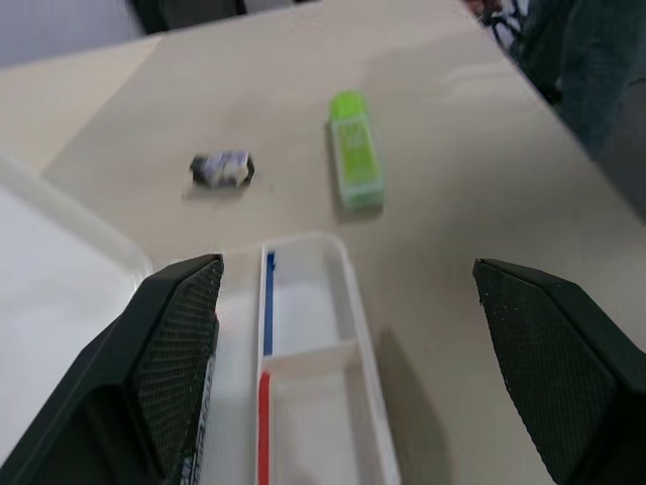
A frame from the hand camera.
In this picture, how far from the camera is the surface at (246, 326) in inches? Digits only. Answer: 6.9
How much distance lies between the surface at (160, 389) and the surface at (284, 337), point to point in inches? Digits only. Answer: 4.2
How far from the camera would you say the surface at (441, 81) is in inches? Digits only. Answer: 12.4
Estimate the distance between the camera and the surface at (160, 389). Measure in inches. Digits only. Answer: 2.5
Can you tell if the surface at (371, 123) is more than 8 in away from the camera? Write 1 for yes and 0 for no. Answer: 1
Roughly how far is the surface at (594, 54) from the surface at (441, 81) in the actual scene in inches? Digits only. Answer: 33.9
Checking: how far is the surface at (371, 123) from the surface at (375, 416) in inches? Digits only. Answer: 8.3
